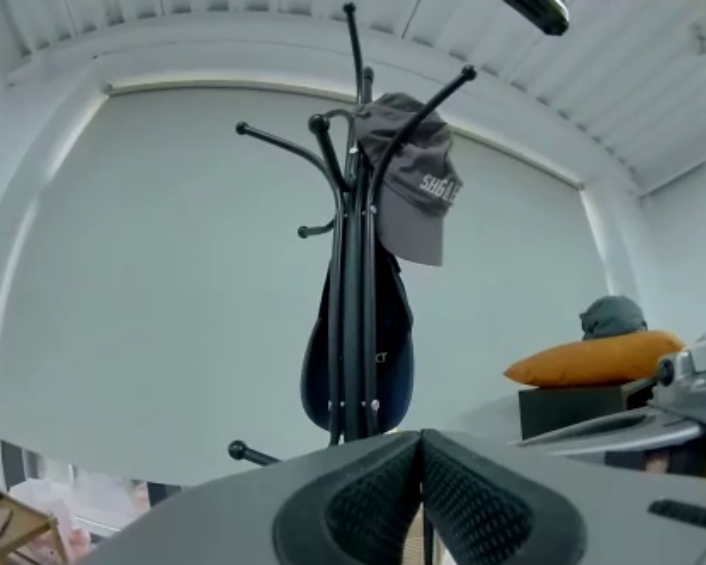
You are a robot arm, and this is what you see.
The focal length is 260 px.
How far back from the lens is pixel (184,268) (centimeters)? A rough figure will do.
From the viewpoint of this photo, pixel (184,268) is 88 cm away.
Find a rack. Give the pixel, then the depth in centimeters.
(358,225), 33 cm
